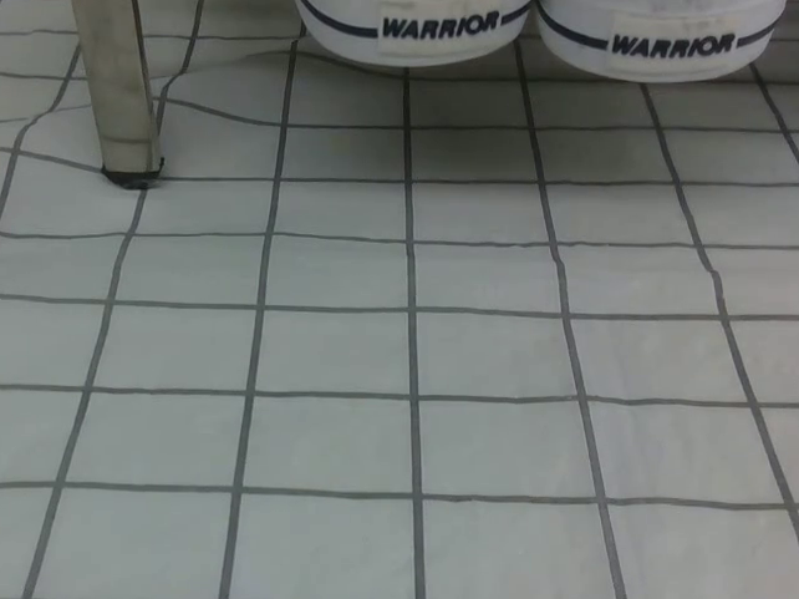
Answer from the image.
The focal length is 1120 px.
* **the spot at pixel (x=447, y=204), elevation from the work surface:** 0.000 m
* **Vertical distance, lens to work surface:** 0.213 m
